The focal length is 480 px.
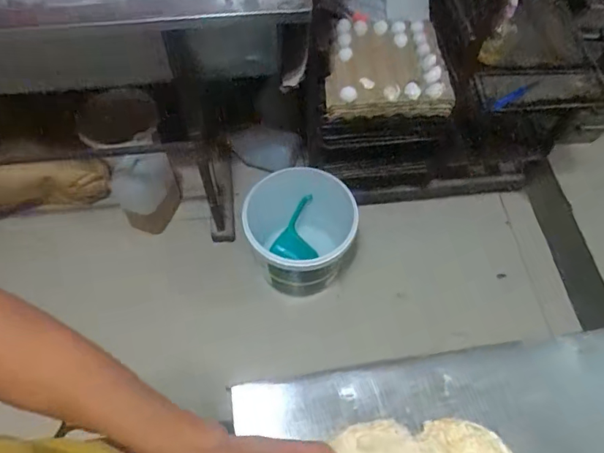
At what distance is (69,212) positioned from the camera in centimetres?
169.7

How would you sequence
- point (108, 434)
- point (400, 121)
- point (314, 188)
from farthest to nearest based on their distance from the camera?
point (314, 188) → point (400, 121) → point (108, 434)

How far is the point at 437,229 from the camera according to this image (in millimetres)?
1818

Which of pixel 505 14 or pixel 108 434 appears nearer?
pixel 108 434

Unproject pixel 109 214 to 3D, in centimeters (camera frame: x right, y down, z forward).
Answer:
(-66.9, -4.2, 167.8)

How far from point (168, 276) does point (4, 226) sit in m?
0.598

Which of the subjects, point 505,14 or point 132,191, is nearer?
point 505,14

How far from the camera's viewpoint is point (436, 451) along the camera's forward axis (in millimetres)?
496

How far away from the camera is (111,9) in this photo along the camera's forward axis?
91.6cm

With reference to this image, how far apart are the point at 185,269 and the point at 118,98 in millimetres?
647

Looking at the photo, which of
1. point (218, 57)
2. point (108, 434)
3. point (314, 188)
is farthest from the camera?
point (314, 188)

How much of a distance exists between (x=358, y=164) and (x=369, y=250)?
500 millimetres

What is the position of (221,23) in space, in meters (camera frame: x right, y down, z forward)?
(-0.157, -0.397, 0.941)

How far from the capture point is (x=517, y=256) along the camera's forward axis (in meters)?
1.747

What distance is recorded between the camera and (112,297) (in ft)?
5.655

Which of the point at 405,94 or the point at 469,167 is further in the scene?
the point at 469,167

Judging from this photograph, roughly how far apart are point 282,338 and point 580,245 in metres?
1.164

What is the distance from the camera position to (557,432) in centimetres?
55.4

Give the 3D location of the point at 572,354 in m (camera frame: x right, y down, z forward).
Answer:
(0.333, 0.158, 0.595)

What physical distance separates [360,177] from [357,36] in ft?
1.494

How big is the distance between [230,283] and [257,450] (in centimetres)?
128.5

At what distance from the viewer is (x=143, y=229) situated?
1690 millimetres

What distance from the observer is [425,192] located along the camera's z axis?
1700 mm
